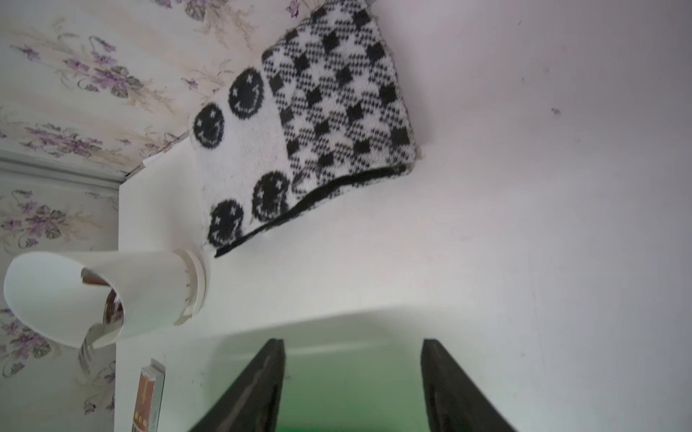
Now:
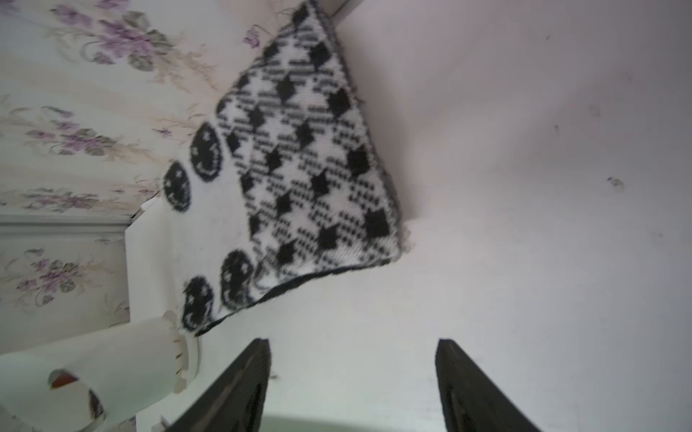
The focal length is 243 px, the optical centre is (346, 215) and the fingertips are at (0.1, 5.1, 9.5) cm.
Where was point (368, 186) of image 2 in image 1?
[394, 111]
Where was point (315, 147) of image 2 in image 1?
[352, 85]
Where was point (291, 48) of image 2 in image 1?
[338, 12]
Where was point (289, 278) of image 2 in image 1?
[327, 179]
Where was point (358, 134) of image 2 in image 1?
[389, 74]
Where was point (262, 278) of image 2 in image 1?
[303, 181]
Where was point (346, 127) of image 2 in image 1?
[380, 69]
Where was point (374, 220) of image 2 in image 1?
[398, 134]
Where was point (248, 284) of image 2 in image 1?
[284, 193]
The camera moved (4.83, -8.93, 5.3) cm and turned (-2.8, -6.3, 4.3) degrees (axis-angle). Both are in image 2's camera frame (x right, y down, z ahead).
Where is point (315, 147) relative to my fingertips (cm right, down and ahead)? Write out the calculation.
Same point in image 1: (352, 85)
Lens distortion: small, but non-square pixels can throw off triangulation
Estimated depth ~ 19.0 cm
Right of the camera ~ -2.5 cm
Down from the camera ~ -4.9 cm
From the fingertips = (right, down, depth) - fingertips = (-2.5, -4.9, 19.0) - (0.1, 5.1, 9.5) = (-2.6, -10.0, 9.5) cm
Would the fingertips close on that exact spot? no
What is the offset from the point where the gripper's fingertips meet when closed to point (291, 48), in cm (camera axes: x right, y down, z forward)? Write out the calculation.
Same point in image 1: (338, 12)
Lens distortion: small
Corrected for the turn = (338, 12) rotated by (2.8, 6.3, -4.3) degrees = (349, -9)
Disparity in x = 349 - 291 = 58 px
Pixels from centre = 349 - 346 = 3 px
Depth = (focal length * move right - pixels from centre * move ahead) / disparity = (243 * 4.83 - 3 * 5.3) / 58 = (1173.69 - 15.9) / 58 = 1157.79 / 58 = 20.0 cm
Right of the camera ~ -4.5 cm
Down from the camera ~ -12.8 cm
From the fingertips = (right, down, depth) - fingertips = (-4.5, -12.8, 20.0) - (0.1, 5.1, 9.5) = (-4.6, -17.9, 10.5) cm
Would the fingertips close on that exact spot? no
